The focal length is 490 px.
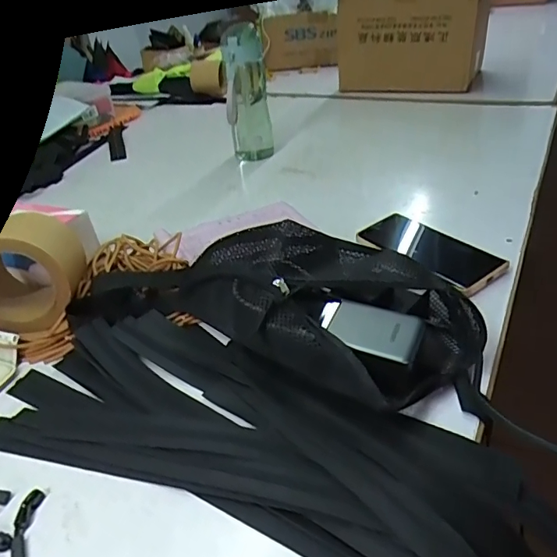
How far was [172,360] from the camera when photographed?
448mm

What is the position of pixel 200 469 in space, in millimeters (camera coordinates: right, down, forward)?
(-57, 139, 355)

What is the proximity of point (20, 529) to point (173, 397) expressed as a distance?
5.55 inches

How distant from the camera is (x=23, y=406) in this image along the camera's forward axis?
1.401 ft

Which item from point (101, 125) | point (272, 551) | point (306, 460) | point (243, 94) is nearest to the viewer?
point (272, 551)

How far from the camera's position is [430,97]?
3.420 ft

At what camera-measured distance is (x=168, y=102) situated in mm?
1224

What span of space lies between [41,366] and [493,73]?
44.40 inches

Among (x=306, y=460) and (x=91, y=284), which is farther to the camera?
(x=91, y=284)

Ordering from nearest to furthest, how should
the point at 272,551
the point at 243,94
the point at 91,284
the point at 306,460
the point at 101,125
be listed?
the point at 272,551
the point at 306,460
the point at 91,284
the point at 243,94
the point at 101,125

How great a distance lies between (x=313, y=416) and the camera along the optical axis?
381 millimetres

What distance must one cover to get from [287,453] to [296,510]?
4.4 centimetres

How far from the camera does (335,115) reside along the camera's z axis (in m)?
1.081

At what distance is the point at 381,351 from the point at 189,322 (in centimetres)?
20.7

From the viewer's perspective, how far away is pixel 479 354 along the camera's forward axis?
39.6cm

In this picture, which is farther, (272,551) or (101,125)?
(101,125)

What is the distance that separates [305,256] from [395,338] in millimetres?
163

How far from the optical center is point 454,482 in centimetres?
32.9

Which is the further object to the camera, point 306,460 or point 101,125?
point 101,125

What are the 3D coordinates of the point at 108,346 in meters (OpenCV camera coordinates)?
(-0.158, 0.064, 0.452)

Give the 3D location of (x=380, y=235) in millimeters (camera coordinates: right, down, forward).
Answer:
(125, -53, 596)

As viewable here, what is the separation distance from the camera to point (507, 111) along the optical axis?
91.2 centimetres
